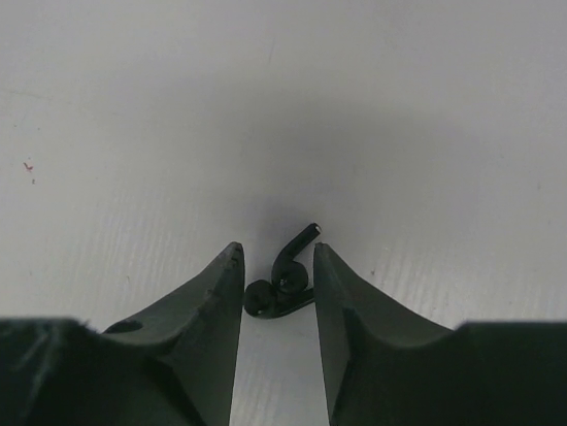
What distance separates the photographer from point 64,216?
0.191 m

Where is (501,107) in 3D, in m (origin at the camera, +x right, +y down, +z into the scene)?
(0.096, -0.046, 0.175)

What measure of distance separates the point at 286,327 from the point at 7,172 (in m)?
0.155

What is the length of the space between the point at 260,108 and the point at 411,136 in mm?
70

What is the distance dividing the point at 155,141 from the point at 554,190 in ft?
0.589

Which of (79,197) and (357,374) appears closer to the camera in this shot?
(357,374)

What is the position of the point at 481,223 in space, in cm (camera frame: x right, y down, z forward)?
(8.6, 0.4, 17.3)

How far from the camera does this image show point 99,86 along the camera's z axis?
0.192m

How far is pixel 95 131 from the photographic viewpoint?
191 mm

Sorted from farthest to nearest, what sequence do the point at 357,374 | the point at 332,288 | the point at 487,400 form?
the point at 332,288 → the point at 357,374 → the point at 487,400

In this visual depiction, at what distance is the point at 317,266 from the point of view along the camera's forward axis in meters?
0.139

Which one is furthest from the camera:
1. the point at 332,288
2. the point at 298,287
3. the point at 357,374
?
the point at 298,287

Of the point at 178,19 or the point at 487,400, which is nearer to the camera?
the point at 487,400

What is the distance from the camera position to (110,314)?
7.34 inches

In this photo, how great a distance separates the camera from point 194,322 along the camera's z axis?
7.9cm

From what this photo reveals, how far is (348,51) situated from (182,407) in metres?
0.166

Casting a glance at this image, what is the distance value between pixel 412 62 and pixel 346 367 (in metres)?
0.148

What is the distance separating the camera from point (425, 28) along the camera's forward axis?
179 millimetres

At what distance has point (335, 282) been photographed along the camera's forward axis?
10.5 centimetres

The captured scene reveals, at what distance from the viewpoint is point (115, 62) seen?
192 millimetres

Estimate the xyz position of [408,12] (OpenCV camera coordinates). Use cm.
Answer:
(5.7, -9.1, 18.0)

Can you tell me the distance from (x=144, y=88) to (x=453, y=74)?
0.469 ft

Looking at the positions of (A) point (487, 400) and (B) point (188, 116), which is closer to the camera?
(A) point (487, 400)
